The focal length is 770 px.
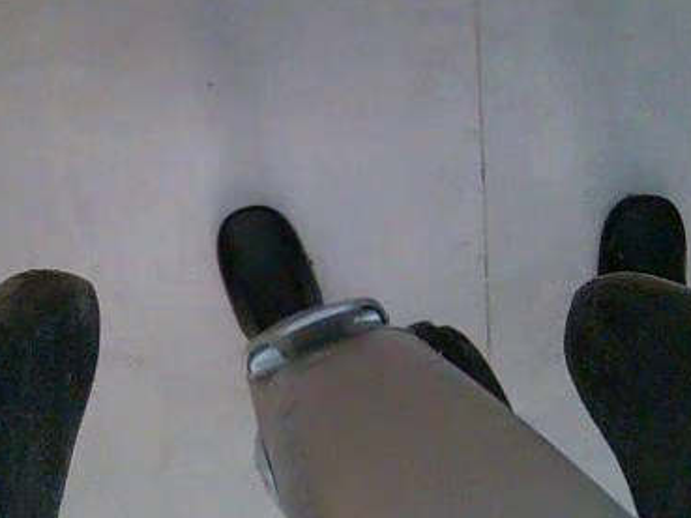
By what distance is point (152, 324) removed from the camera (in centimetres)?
61.8

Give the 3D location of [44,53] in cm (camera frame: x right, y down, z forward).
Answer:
(-24.3, -16.6, 59.2)

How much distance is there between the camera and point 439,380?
22.6 cm

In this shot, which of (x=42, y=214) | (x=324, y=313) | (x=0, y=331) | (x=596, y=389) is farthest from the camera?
(x=42, y=214)

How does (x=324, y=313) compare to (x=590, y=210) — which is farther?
(x=590, y=210)

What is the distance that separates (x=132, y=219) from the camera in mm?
610

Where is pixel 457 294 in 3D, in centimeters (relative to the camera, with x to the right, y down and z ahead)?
(9.2, 2.9, 64.1)

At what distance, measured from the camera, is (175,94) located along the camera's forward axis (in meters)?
0.607

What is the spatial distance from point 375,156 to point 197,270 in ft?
0.569

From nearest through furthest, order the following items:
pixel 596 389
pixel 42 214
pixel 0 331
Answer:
1. pixel 0 331
2. pixel 596 389
3. pixel 42 214

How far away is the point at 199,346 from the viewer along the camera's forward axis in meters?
0.623

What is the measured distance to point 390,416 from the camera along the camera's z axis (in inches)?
7.93

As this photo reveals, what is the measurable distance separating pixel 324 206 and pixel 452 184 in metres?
0.107

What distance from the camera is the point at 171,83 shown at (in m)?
0.606

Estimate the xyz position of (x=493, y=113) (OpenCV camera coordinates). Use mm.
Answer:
(120, -120, 636)

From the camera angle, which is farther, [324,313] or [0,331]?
[324,313]

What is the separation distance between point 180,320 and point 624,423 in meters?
0.553

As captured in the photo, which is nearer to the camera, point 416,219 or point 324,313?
point 324,313

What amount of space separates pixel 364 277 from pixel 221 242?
4.74 inches

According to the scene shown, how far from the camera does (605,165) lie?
2.125ft

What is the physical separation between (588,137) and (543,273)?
119 mm

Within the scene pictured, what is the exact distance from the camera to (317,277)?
0.631 m

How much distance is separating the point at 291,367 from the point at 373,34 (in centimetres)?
41.6
